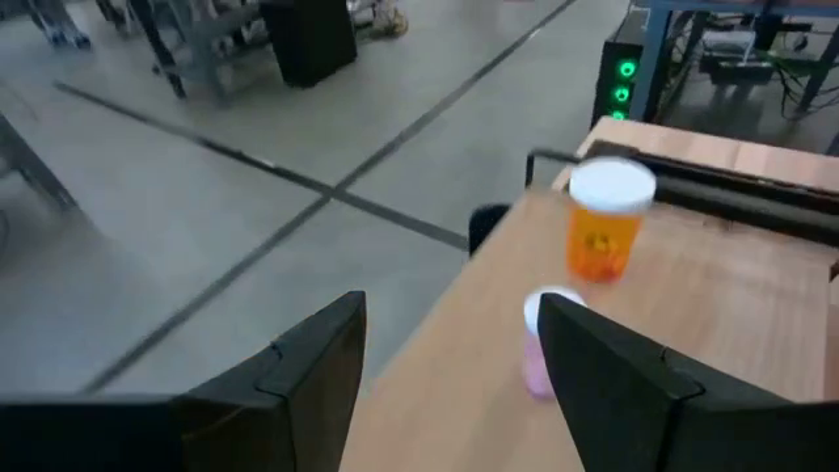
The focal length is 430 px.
Taken left-right from the claw, the orange bottle at column 604, row 224 is located 92 mm to the right.
